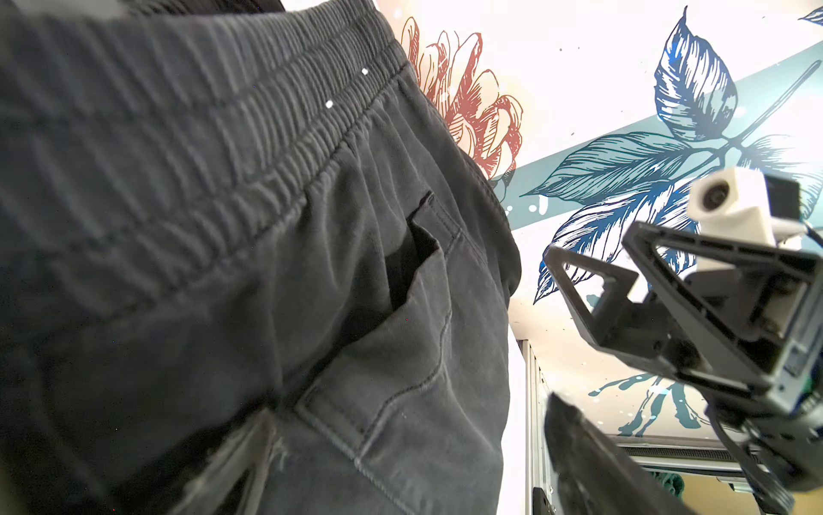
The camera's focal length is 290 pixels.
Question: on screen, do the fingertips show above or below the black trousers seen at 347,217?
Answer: below

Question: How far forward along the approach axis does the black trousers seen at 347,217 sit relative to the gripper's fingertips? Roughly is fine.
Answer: 4 cm

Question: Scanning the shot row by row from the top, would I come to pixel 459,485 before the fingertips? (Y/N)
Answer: N

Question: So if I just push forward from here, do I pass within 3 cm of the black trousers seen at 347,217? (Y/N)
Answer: N

